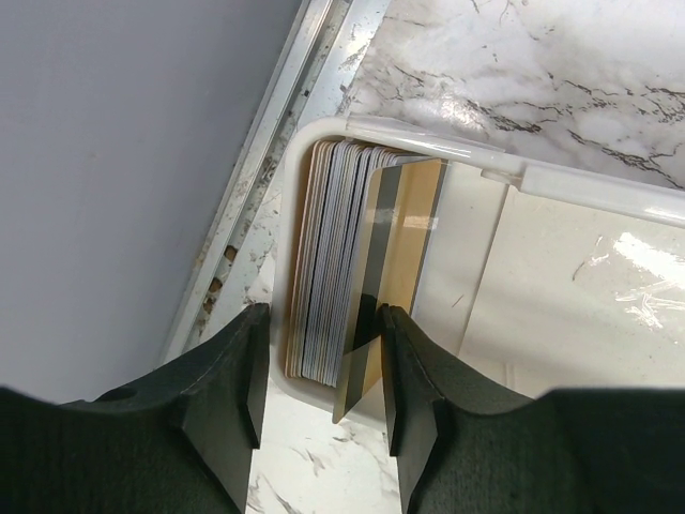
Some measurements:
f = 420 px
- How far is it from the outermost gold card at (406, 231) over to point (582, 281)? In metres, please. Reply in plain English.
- Straight-line distance, the outermost gold card at (406, 231) to point (582, 281): 0.076 meters.
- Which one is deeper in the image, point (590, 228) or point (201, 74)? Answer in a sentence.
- Out of point (201, 74) and point (590, 228), the one further from the camera is point (201, 74).
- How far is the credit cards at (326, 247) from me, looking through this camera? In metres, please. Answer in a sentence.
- From the viewpoint of this photo, the credit cards at (326, 247) are 0.140 meters away.
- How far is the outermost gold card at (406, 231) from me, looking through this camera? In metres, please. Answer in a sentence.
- Looking through the camera, the outermost gold card at (406, 231) is about 0.157 meters away.
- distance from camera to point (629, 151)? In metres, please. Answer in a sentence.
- From where the picture was taken, point (629, 151) is about 0.153 meters away.
